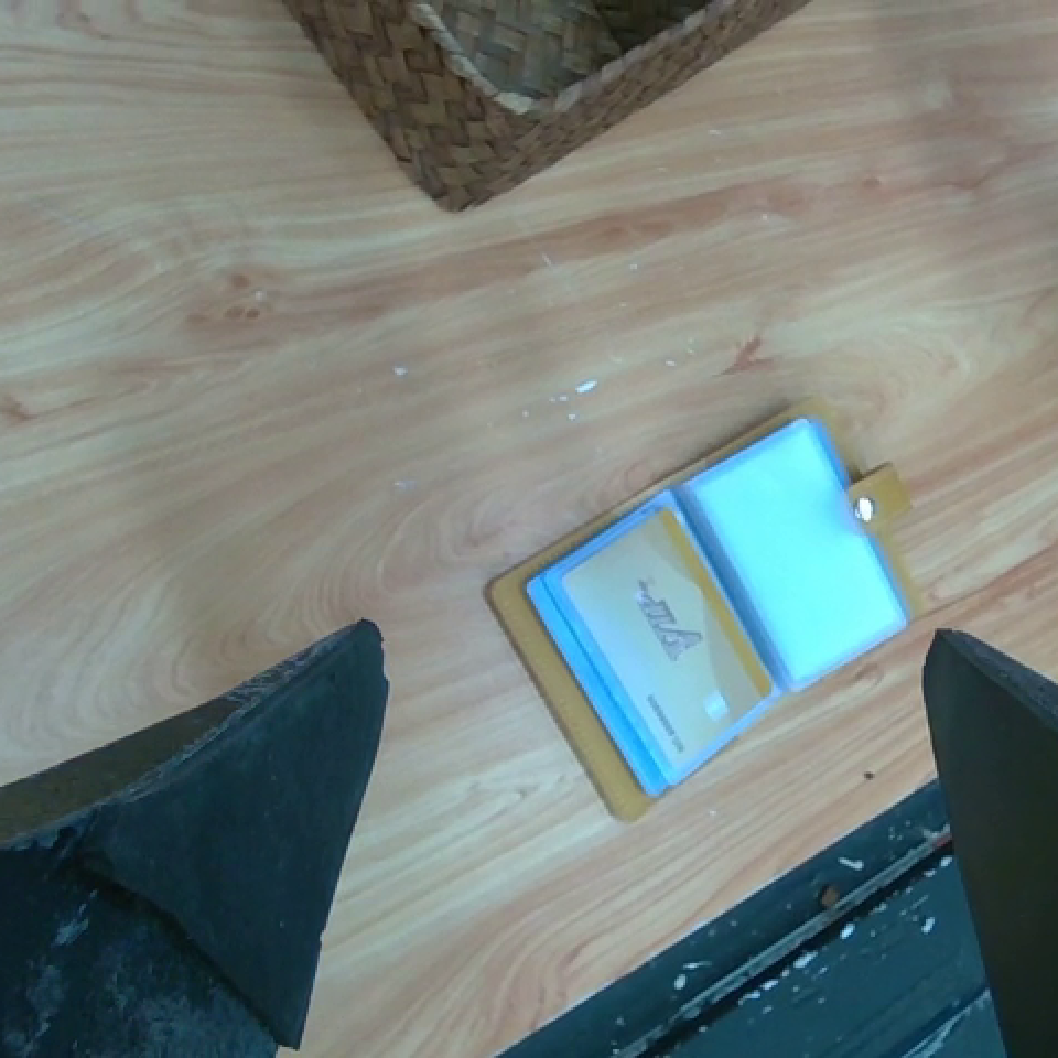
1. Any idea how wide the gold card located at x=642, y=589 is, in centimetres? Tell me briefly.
The true width of the gold card located at x=642, y=589 is 5.2 cm.
